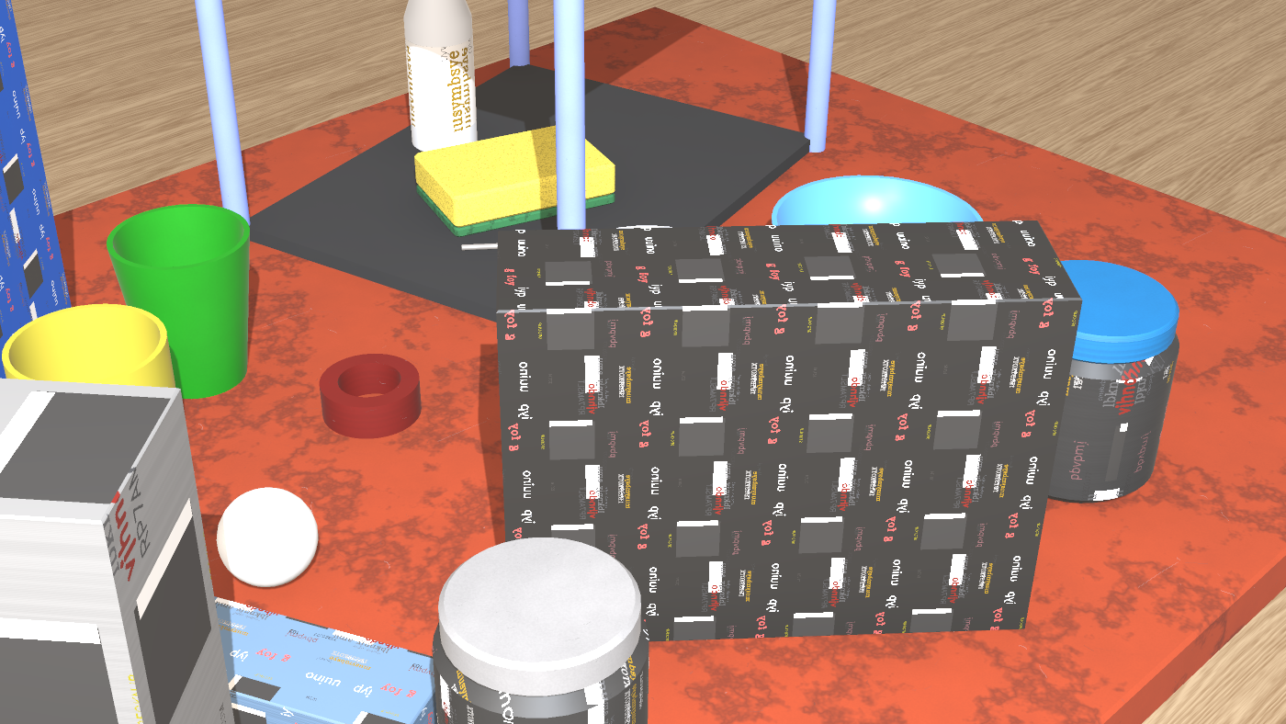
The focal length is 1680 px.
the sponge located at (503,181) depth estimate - 101.1 cm.
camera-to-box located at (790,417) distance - 66.1 cm.
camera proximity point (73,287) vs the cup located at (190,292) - The cup located at (190,292).
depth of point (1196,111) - 326.1 cm.
